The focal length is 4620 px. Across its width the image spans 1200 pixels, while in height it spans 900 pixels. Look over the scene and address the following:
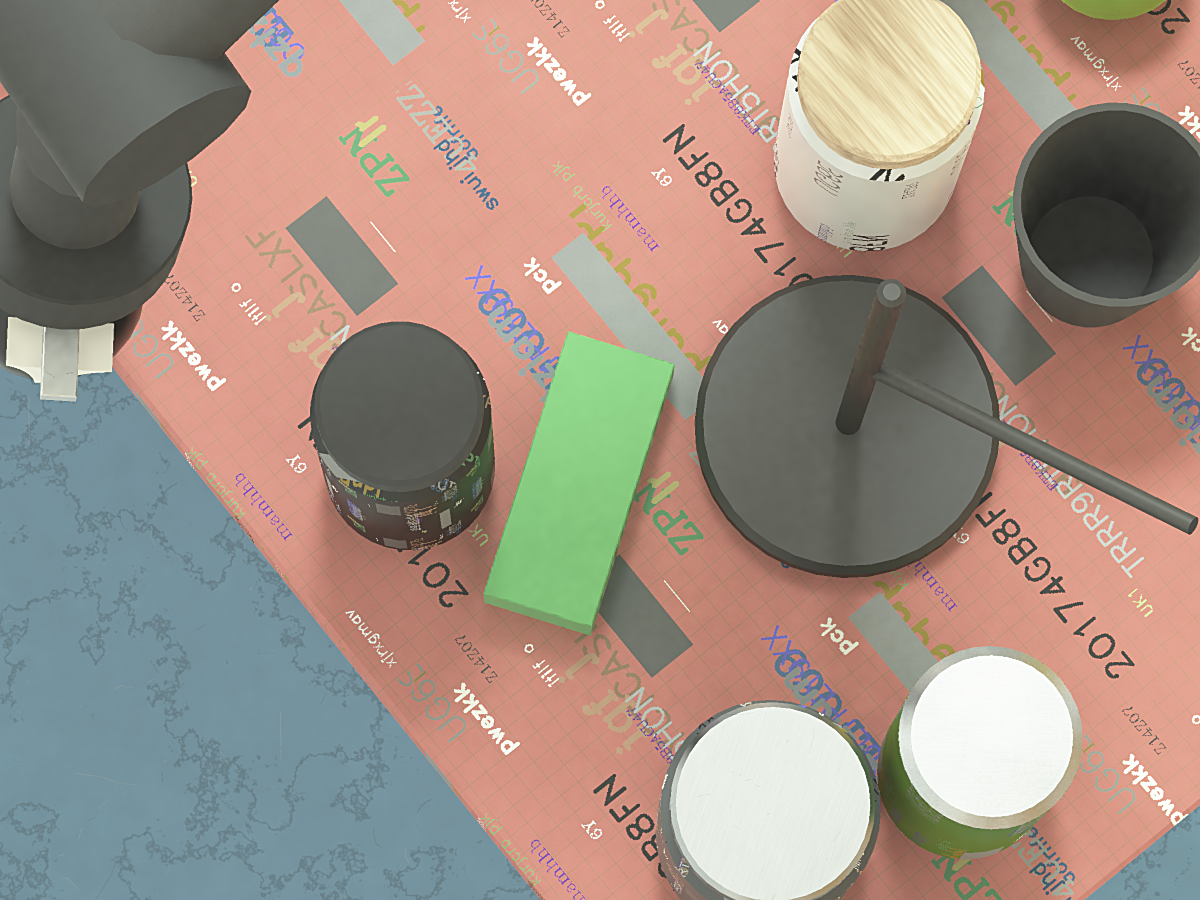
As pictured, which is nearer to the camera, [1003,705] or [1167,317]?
[1003,705]

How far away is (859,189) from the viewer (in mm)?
1708

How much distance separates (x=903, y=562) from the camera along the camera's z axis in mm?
1775

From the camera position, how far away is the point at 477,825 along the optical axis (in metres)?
2.685

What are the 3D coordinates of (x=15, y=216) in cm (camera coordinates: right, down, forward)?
(-20.3, -8.1, 160.7)

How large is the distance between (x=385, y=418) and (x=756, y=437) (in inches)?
7.25

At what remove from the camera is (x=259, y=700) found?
2.697 m

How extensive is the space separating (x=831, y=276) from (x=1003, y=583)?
0.447 ft

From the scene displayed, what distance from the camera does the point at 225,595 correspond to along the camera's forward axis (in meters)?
2.708

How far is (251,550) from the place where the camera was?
2713 mm

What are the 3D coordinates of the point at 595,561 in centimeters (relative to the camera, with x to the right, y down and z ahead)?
(-0.2, 4.2, 176.1)

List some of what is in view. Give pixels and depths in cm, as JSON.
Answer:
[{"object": "jar", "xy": [877, 120], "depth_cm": 167.4}]

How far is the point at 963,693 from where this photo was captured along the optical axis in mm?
1655

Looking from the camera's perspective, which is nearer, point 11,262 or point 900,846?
point 11,262

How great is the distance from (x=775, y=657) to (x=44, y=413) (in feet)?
3.384

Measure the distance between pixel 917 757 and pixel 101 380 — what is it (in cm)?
116.5

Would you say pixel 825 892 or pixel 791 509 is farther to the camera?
pixel 791 509

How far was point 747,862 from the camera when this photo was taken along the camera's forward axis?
165.9cm
